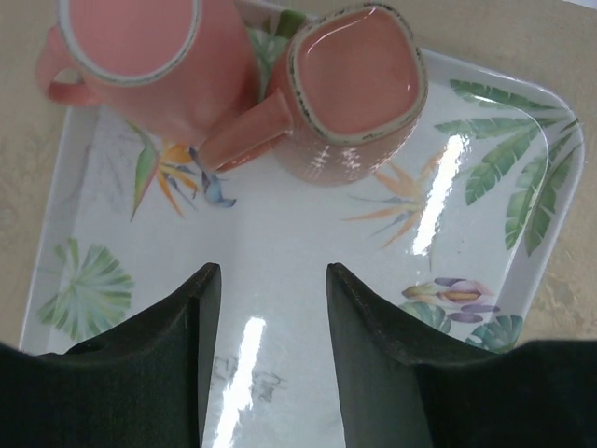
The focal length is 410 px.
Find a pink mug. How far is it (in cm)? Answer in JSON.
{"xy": [159, 53], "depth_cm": 15.1}
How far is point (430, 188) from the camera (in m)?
0.26
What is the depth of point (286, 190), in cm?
25.9
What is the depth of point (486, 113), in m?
0.25
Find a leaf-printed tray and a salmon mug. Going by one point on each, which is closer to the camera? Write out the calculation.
Leaf-printed tray: at (439, 229), depth ≈ 25.9 cm
Salmon mug: at (335, 117), depth ≈ 15.2 cm
Compare the depths: 15.2 < 25.9
Closer to the camera: salmon mug
